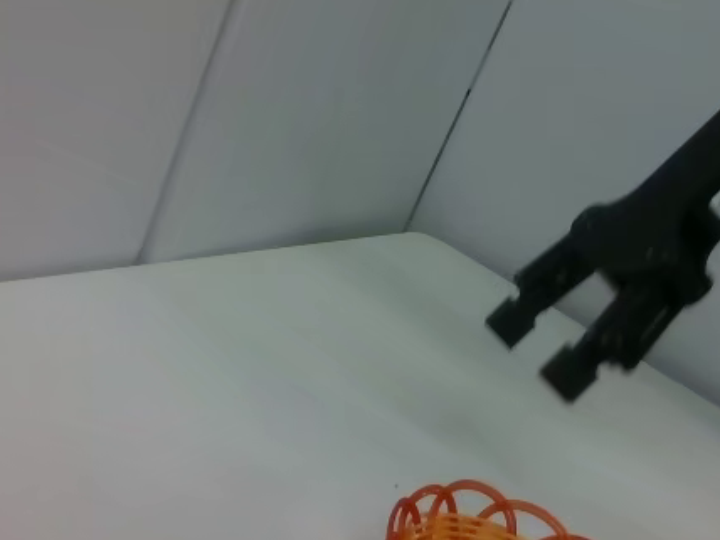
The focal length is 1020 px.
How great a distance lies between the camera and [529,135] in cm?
91.4

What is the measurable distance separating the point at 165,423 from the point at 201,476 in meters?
0.040

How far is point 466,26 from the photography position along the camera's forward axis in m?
0.853

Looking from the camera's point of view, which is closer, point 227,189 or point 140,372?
point 140,372

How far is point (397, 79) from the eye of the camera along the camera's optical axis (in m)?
0.797

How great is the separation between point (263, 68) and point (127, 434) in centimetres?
27.1

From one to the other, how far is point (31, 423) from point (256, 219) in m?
0.306

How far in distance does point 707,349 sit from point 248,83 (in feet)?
1.471

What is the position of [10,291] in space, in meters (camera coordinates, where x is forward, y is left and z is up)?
(0.534, 0.182, -0.011)

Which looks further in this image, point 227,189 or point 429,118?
point 429,118

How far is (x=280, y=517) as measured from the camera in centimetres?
44.8

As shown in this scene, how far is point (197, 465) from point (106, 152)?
0.636 feet

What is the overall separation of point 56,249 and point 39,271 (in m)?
0.015

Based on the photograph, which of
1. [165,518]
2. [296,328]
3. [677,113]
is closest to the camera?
[165,518]

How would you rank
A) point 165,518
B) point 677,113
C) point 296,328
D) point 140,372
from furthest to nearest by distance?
point 677,113
point 296,328
point 140,372
point 165,518

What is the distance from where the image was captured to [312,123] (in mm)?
717

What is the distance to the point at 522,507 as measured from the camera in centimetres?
46.7

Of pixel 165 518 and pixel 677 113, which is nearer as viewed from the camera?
pixel 165 518

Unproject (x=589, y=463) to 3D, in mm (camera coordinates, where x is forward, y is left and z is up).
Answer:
(632, -141, -119)

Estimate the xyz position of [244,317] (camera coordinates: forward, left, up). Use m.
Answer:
(0.623, 0.070, -0.029)

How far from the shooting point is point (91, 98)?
0.530m

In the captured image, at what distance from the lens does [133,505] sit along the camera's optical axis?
41.5 cm

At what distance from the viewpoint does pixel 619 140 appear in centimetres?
86.9
